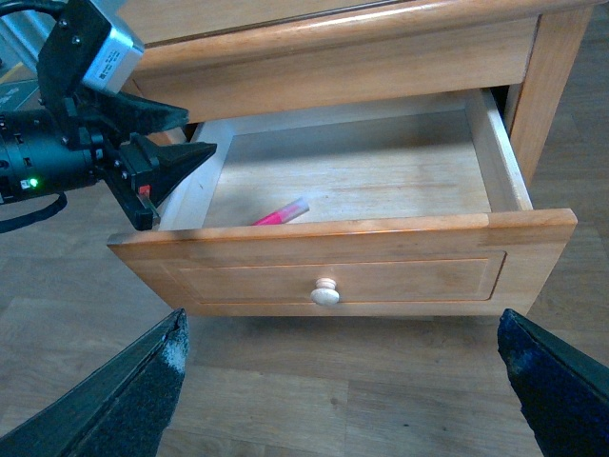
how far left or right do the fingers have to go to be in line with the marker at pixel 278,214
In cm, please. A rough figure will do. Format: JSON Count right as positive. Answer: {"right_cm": -4}
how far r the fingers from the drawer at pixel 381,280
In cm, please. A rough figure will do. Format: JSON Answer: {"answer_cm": 23}
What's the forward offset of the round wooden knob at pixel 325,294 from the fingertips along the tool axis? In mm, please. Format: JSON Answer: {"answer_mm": 176}
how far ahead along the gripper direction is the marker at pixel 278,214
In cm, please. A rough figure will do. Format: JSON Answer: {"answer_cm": 32}
